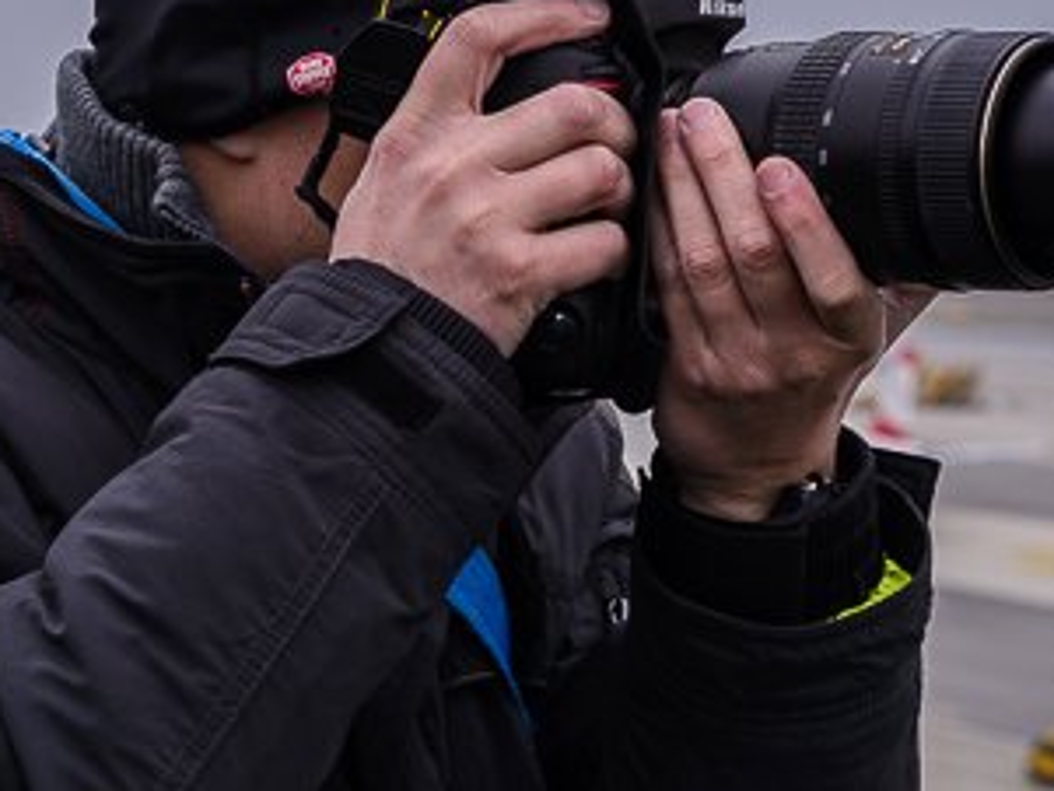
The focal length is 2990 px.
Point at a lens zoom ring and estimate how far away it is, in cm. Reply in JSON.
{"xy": [961, 152], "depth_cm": 100.5}
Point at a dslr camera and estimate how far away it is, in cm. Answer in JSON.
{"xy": [870, 131], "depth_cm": 101.1}
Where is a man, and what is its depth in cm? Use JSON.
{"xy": [264, 397], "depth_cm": 91.7}
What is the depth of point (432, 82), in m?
0.976
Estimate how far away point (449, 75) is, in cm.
97.7
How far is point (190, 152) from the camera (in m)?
1.096
